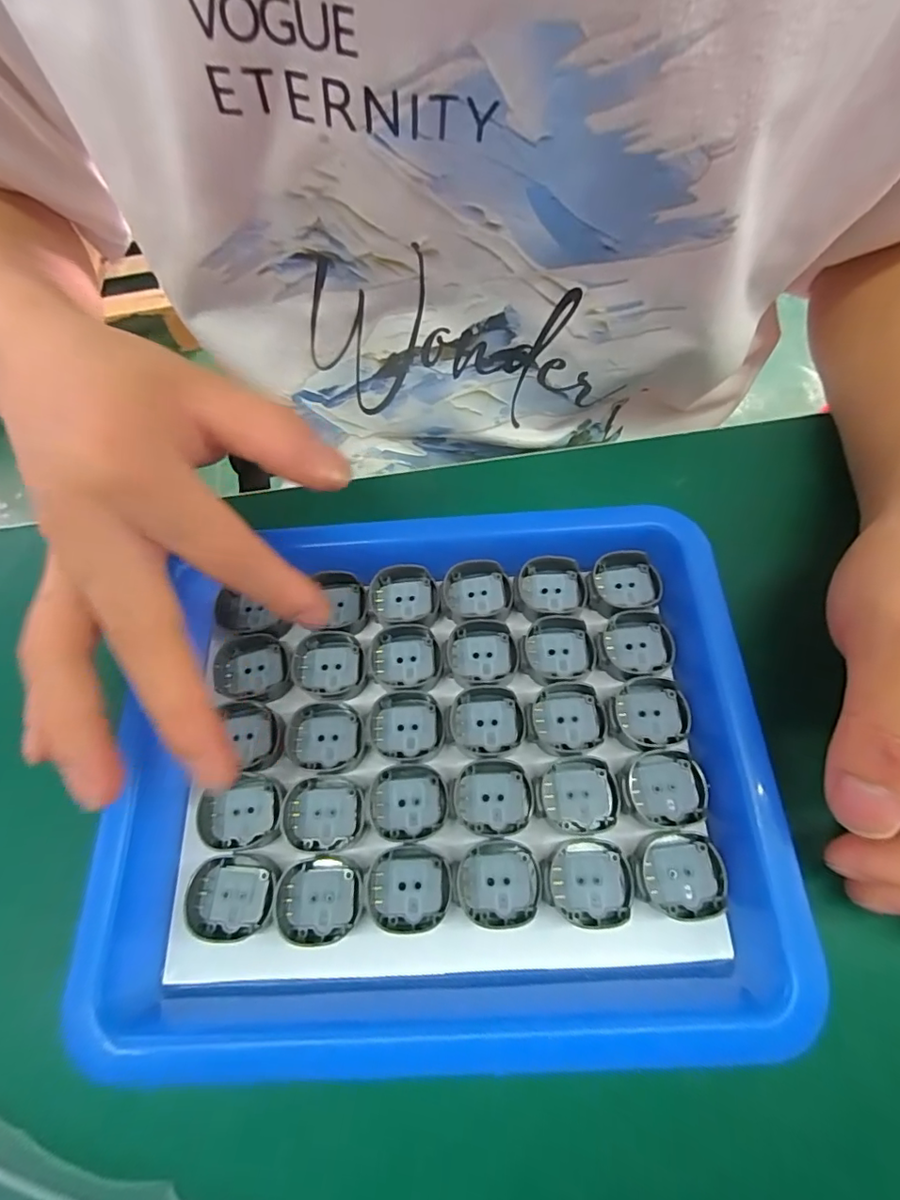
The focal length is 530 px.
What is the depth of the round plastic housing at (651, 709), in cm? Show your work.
Edge pixels: (612, 714), (689, 714)
True size ≈ 2.8 cm
Size in pixels = 689 − 612 = 77 px
Distance = focal length × true size ÷ size in pixels = 530 × 2.8 ÷ 77 = 19.3 cm
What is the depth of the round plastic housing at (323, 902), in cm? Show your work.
Edge pixels: (319, 858), (319, 945)
True size ≈ 2.9 cm
Size in pixels = 945 − 858 = 87 px
Distance = focal length × true size ÷ size in pixels = 530 × 2.9 ÷ 87 = 17.7 cm
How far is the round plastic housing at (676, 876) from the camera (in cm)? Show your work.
Edge pixels: (638, 876), (726, 876)
True size ≈ 2.8 cm
Size in pixels = 726 − 638 = 88 px
Distance = focal length × true size ÷ size in pixels = 530 × 2.8 ÷ 88 = 16.9 cm
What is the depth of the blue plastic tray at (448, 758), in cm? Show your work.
Edge pixels: (66, 976), (830, 976)
True size ≈ 27.6 cm
Size in pixels = 830 − 66 = 764 px
Distance = focal length × true size ÷ size in pixels = 530 × 27.6 ÷ 764 = 19.1 cm
